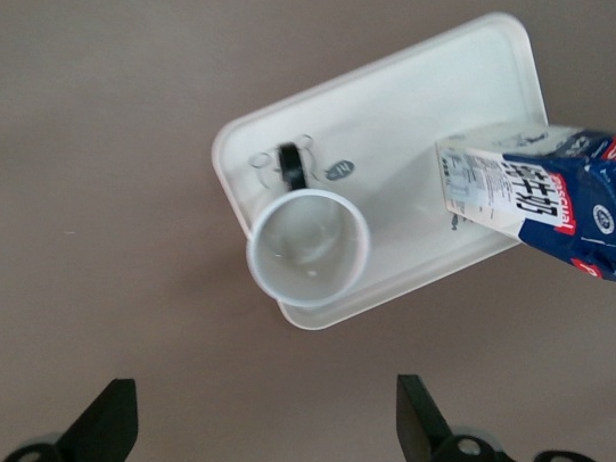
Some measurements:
Query: Need depth of point (x=34, y=79) from the camera. (in inches)
Result: 14.0
Query: Find the cup. Give the pixel, then the depth in inches.
Result: (x=310, y=246), 16.9 inches
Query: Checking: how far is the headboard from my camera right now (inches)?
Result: Not found.
